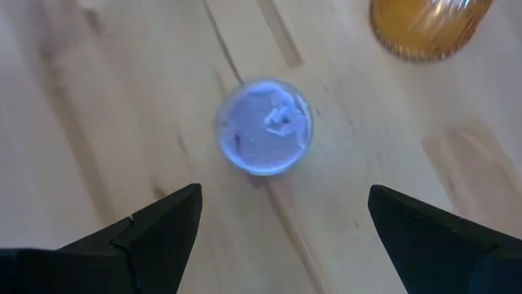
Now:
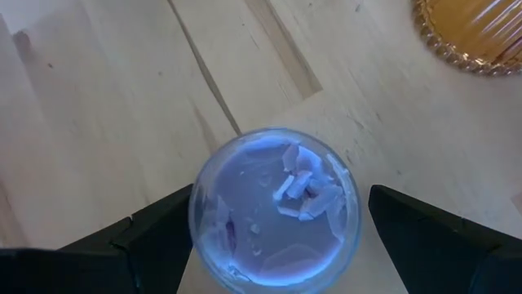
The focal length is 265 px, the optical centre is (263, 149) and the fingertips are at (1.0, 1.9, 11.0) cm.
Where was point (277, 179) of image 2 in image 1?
[267, 111]
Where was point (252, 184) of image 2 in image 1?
[251, 113]
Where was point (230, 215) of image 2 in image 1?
[237, 132]
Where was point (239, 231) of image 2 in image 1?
[243, 141]
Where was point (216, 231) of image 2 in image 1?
[229, 139]
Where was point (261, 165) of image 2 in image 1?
[257, 101]
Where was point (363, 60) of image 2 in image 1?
[333, 45]
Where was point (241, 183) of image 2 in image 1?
[244, 112]
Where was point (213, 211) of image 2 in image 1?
[226, 127]
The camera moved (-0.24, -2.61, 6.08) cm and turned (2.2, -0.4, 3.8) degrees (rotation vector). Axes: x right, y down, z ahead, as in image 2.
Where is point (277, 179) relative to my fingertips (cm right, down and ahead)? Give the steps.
In image 1: (267, 111)
Lens distortion: small
With the camera's turn undone = (267, 111) rotated by (-2.2, 0.4, -3.8) degrees = (267, 121)
Disparity in y = 121 − 179 = -58 px
Pixels from centre = 121 − 149 = -28 px
Depth = (focal length × move down − pixels from centre × move ahead) / disparity = (265 × (-2.61) − (-28) × 6.08) / (-58) = (-691.65 − (-170.24)) / (-58) = -521.41 / (-58) = 9.0 cm
Right of the camera = (x − centre x) × depth / focal length = (277 − 263) × 9.0 / 265 = 0.5 cm
Down from the camera = (y − centre y) × depth / focal length = (179 − 149) × 9.0 / 265 = 1.0 cm
Offset = (right, down, depth) − fingertips = (0.5, 1.0, 9.0) − (1.0, 1.9, 11.0) = (-0.5, -0.9, -2.0) cm
Between the fingers? maybe
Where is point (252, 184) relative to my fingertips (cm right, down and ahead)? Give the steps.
In image 1: (251, 113)
Lens distortion: small
With the camera's turn undone = (251, 113) rotated by (-2.2, 0.4, -3.8) degrees = (251, 124)
Disparity in y = 124 − 184 = -60 px
Pixels from centre = 124 − 149 = -25 px
Depth = (focal length × move down − pixels from centre × move ahead) / disparity = (265 × (-2.61) − (-25) × 6.08) / (-60) = (-691.65 − (-152)) / (-60) = -539.65 / (-60) = 9.0 cm
Right of the camera = (x − centre x) × depth / focal length = (252 − 263) × 9.0 / 265 = -0.4 cm
Down from the camera = (y − centre y) × depth / focal length = (184 − 149) × 9.0 / 265 = 1.2 cm
Offset = (right, down, depth) − fingertips = (-0.4, 1.2, 9.0) − (1.0, 1.9, 11.0) = (-1.4, -0.7, -2.0) cm
Between the fingers? maybe
